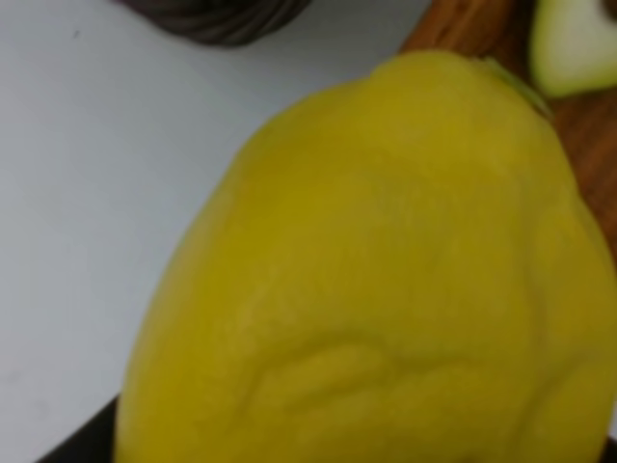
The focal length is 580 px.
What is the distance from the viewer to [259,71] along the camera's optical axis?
9.68 inches

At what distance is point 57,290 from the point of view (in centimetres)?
24.5

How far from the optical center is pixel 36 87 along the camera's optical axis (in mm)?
236

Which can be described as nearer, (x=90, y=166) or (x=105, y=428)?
(x=105, y=428)

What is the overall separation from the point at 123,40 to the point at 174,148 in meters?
0.047

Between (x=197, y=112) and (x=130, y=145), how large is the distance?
0.101ft

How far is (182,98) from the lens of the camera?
0.242 meters

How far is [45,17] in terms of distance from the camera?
0.774 ft

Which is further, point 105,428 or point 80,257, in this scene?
point 80,257

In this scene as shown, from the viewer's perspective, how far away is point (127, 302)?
0.817 ft

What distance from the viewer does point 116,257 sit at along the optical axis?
0.247 m

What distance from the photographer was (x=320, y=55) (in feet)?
0.818

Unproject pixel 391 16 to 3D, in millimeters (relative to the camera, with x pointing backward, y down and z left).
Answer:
(-251, -94, -36)

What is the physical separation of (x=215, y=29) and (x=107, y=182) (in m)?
0.077

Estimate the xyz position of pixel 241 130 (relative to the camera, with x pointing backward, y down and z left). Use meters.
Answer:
(-0.246, -0.044, 0.028)

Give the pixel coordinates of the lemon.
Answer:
(386,279)

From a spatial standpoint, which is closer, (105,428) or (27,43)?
(105,428)

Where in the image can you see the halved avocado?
[577, 42]

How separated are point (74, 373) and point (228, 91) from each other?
0.447 feet
